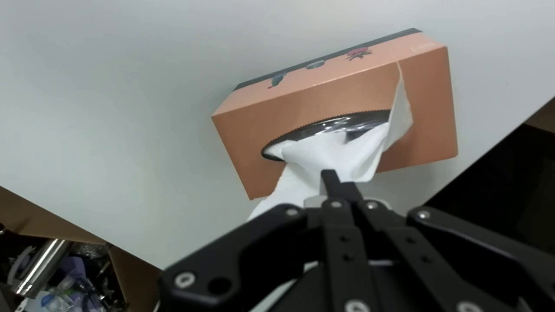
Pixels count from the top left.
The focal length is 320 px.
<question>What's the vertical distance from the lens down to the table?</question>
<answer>approximately 0.431 metres</answer>
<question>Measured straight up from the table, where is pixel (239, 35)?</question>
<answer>approximately 0.000 metres</answer>
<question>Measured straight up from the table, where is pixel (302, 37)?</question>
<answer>approximately 0.000 metres</answer>
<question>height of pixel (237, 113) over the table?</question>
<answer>approximately 0.126 metres</answer>
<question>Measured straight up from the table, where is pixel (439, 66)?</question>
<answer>approximately 0.127 metres</answer>
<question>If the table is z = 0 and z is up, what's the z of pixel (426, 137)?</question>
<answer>approximately 0.128 metres</answer>
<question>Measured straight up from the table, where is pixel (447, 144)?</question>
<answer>approximately 0.129 metres</answer>
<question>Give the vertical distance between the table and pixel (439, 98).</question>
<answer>approximately 0.128 metres</answer>
